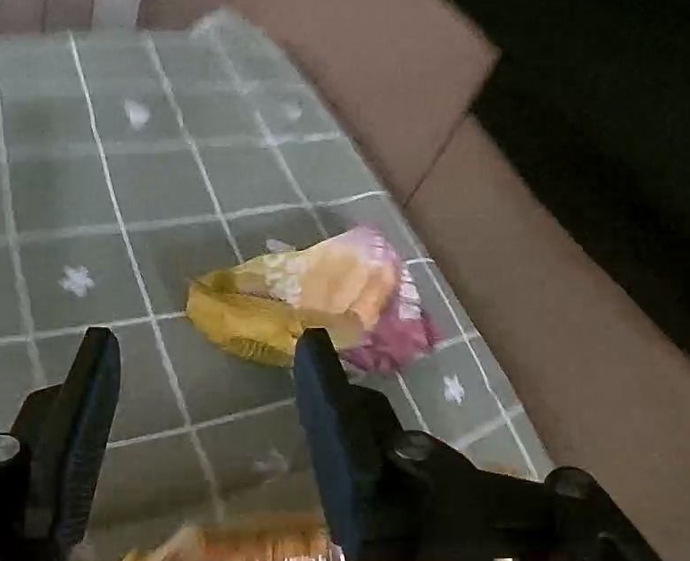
d_depth(point x=549, y=244, point x=11, y=283): 6.6 cm
viewer distance to point x=85, y=118: 24.6 cm
straight-line distance point x=11, y=283 to point x=51, y=324: 2.4 cm
